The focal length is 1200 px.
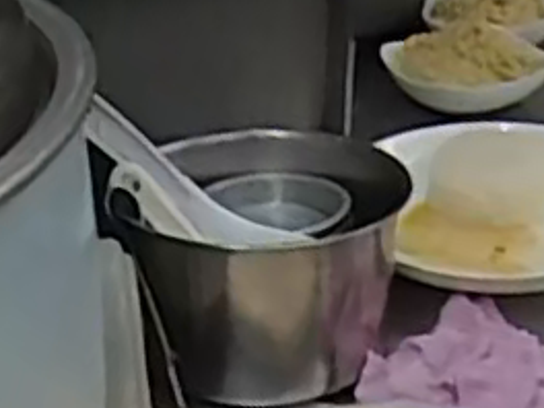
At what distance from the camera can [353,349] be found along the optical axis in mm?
802

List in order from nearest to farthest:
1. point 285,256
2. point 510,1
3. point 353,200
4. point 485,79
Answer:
point 285,256, point 353,200, point 485,79, point 510,1

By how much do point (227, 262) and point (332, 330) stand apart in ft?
0.354

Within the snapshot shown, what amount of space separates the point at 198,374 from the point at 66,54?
264 mm

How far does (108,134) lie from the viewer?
2.614 feet

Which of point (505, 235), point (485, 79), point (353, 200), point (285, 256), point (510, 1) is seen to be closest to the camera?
point (285, 256)

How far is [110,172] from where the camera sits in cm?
77.5

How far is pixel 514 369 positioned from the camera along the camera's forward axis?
0.748 m

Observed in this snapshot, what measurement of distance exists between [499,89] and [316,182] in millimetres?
367

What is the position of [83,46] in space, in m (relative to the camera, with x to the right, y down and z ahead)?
(-0.090, -0.075, 0.577)

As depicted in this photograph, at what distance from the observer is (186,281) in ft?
2.401

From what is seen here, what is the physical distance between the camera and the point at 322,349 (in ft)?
2.550

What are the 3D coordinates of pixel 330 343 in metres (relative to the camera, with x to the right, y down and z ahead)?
(0.038, 0.090, 0.777)

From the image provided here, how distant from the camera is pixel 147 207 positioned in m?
0.763

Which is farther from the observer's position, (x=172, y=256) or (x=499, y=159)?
(x=499, y=159)

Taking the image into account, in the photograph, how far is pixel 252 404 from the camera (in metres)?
0.765

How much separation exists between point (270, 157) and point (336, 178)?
49mm

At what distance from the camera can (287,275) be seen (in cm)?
72.6

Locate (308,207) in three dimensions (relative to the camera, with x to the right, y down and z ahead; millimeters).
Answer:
(25, 2, 843)

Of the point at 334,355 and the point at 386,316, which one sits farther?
the point at 386,316

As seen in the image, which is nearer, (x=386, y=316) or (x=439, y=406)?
(x=439, y=406)

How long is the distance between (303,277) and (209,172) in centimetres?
16.3

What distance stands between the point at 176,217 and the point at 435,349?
0.623 ft
